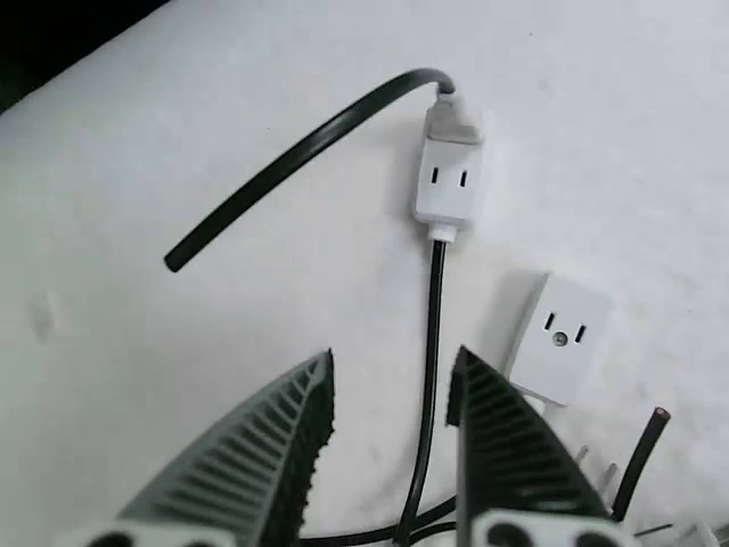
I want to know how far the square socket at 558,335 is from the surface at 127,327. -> 17.4 centimeters.
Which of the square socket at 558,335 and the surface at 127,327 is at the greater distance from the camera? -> The surface at 127,327.
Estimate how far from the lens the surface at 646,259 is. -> 18.9 centimeters.
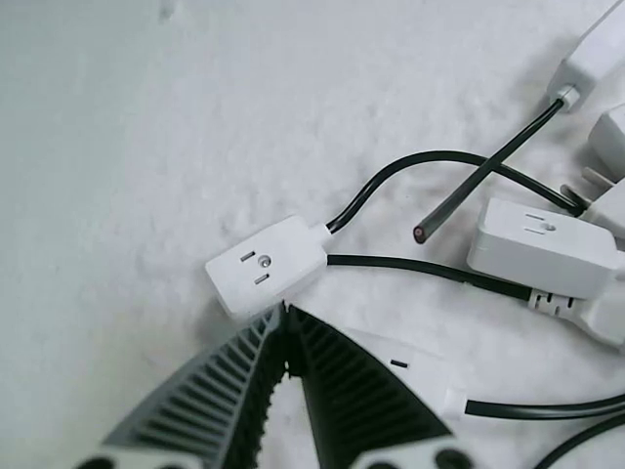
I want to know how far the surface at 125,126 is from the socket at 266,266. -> 12.5 centimeters.
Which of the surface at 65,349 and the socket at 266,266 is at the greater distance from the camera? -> The surface at 65,349.
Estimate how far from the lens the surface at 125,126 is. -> 23.7 centimeters.
